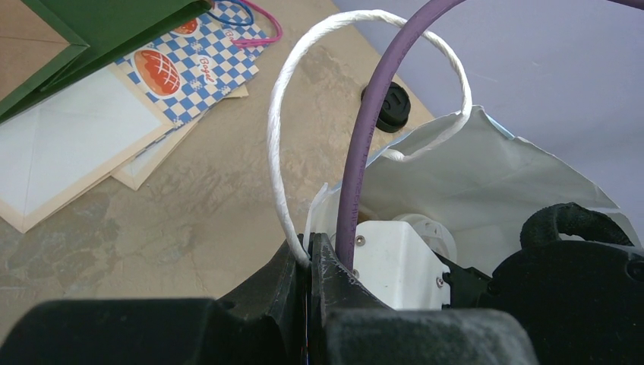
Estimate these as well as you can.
1. Please tell me the depth of the surface at [17, 332] as seen from the camera.
About 1.2 inches
2. If you measured straight from the surface at [37, 249] to the surface at [612, 192] with a ruler, what would you get?
About 32.3 inches
3. Depth estimate for the surface at [612, 192], please.
About 23.1 inches
4. Depth estimate for the surface at [579, 102], please.
About 20.6 inches
5. Let me know the depth of the surface at [37, 249].
About 10.0 inches
6. Where along the depth axis is the surface at [68, 215], counting from the camera?
About 10.7 inches
7. The surface at [216, 229] and the surface at [299, 172]: how much farther off is the second one?
About 3.1 inches
